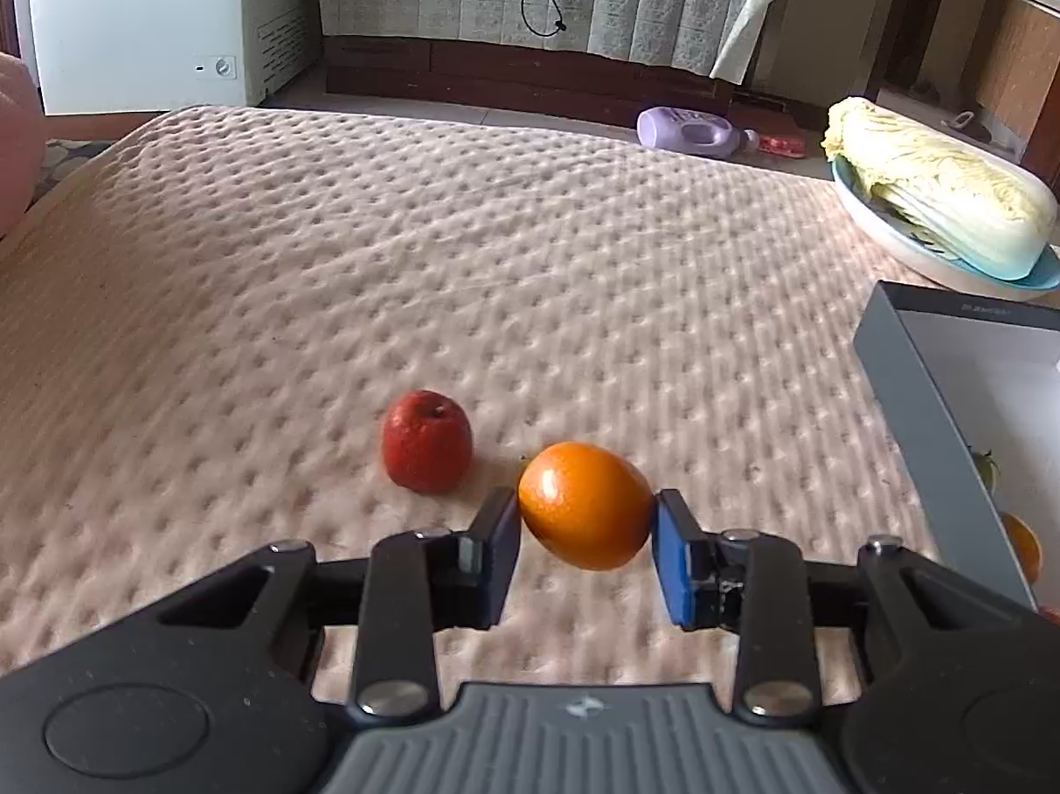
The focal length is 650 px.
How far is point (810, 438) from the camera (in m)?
0.278
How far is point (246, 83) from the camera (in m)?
1.454
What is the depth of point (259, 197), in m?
0.365
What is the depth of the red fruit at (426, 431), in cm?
22.7
